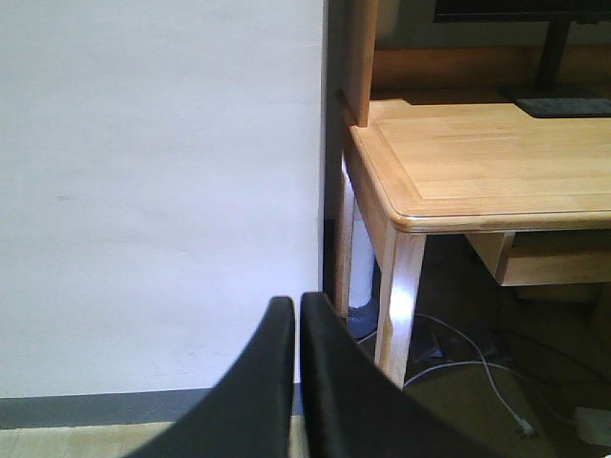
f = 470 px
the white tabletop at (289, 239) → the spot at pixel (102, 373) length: not found
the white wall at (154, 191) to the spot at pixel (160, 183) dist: 20 millimetres
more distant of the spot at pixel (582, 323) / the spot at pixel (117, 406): the spot at pixel (582, 323)
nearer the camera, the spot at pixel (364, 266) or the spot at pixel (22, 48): the spot at pixel (22, 48)
